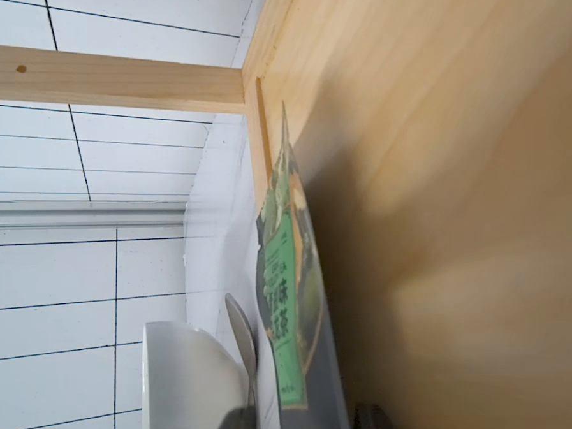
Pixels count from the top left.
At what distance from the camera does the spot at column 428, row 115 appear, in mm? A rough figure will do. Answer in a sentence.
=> It's roughly 79 mm from the lens.
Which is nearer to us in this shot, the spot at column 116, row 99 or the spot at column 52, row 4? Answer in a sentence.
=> It looks like the spot at column 116, row 99 is nearer.
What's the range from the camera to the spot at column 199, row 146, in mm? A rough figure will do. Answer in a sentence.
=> The spot at column 199, row 146 sits about 525 mm away.
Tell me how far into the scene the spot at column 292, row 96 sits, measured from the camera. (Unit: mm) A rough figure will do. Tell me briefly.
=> Somewhere near 155 mm.
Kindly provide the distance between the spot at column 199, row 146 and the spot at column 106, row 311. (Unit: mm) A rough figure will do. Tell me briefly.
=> 290 mm
